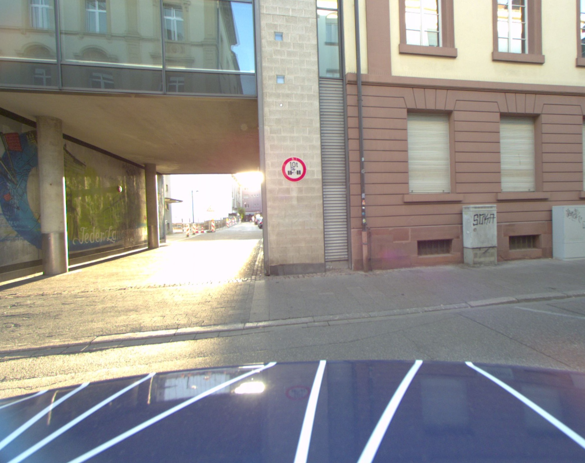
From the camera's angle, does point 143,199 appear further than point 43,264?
Yes

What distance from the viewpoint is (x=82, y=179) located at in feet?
35.2

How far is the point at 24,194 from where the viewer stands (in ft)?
27.5

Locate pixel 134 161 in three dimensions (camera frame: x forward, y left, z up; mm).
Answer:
(13698, 7012, 3223)

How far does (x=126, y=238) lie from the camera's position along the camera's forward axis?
13.8 m

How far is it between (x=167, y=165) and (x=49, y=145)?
664 centimetres

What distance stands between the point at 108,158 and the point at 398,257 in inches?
476

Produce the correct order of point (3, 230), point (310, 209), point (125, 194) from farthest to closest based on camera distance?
point (125, 194) > point (3, 230) > point (310, 209)

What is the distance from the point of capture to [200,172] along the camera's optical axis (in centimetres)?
1734

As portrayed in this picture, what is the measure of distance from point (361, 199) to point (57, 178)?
8.16 m

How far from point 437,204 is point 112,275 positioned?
9168mm

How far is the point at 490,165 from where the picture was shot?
683 centimetres

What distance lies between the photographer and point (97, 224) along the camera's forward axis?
38.1ft

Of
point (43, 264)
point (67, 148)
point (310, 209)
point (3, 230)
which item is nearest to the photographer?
point (310, 209)

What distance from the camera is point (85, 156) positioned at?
431 inches

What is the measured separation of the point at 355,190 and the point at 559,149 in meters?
6.07

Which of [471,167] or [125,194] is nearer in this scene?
[471,167]

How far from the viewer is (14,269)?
320 inches

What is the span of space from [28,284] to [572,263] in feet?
46.0

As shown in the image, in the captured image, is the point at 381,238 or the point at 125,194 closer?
the point at 381,238

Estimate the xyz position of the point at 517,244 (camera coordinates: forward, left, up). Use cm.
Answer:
(722, -629, -36)

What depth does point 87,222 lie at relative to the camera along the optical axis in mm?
10985

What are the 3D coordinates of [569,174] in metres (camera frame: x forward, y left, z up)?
(6.99, -7.76, 1.56)
